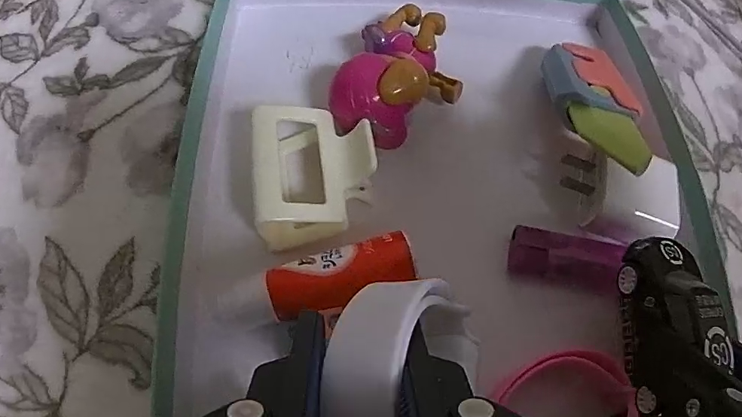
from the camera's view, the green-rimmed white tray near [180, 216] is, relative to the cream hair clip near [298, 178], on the left.
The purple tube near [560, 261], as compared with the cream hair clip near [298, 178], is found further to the right in the image.
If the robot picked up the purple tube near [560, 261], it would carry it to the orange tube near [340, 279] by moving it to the left in the frame.
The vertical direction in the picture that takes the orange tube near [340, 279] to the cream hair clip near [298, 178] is up.
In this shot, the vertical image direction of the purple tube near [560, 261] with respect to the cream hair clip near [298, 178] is down.
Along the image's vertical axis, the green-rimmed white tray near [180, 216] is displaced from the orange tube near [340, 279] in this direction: up.
